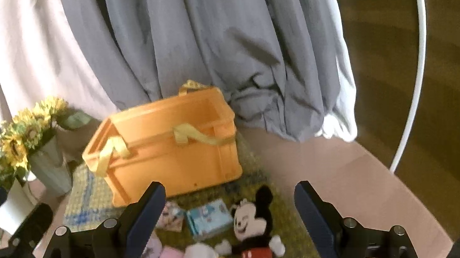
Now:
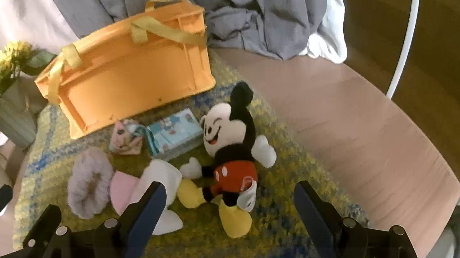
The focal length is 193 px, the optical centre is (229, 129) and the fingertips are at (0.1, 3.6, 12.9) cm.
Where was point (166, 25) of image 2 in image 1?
[203, 133]
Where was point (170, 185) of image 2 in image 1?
out of view
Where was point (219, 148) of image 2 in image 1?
[246, 238]
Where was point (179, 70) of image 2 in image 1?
[212, 164]
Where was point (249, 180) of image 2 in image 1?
out of view
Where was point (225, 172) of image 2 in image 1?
[250, 255]
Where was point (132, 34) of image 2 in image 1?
[175, 137]
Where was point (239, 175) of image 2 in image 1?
out of view
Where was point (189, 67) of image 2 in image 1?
[221, 162]
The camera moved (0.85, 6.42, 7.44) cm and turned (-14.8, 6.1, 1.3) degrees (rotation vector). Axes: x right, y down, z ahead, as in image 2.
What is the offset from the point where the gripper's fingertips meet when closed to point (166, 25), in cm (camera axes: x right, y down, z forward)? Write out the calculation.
Match in image 1: (203, 133)
Lens distortion: too large to triangulate
Depth ≈ 21.7 cm
Right of the camera ≈ -8.3 cm
Down from the camera ≈ -13.8 cm
From the fingertips = (right, down, depth) - fingertips = (-8.3, -13.8, 21.7) - (0.1, 3.6, 12.9) = (-8.4, -17.4, 8.8) cm
Between the fingers? no
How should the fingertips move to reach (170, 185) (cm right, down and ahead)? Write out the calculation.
Match in image 1: out of view, so can't triangulate
Depth ≈ 17.5 cm
Right of the camera ≈ -5.6 cm
Down from the camera ≈ 5.4 cm
From the fingertips = (right, down, depth) - fingertips = (-5.6, 5.4, 17.5) - (0.1, 3.6, 12.9) = (-5.7, 1.8, 4.6) cm
Between the fingers? no
